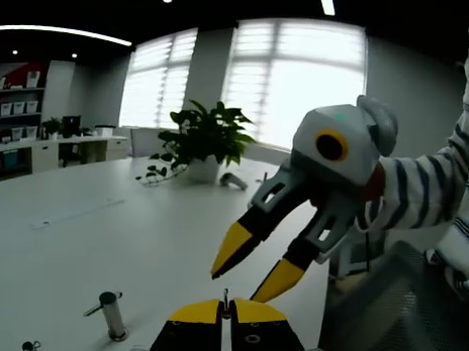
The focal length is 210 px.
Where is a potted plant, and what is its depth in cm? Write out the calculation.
Position in the image: (209, 138)
Endpoints: (164, 142), (254, 140)
Size in the image = sqrt((254 - 164)^2 + (142 - 140)^2) = 90 px
Real size ≈ 37.2 cm
Depth = focal length * real size / size in the image = 210 * 37.2 / 90 = 86.8 cm
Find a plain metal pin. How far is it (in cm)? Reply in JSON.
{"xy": [108, 300], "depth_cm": 17.9}
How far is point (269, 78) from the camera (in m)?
2.256
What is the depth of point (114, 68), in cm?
362.1
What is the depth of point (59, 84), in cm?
325.0
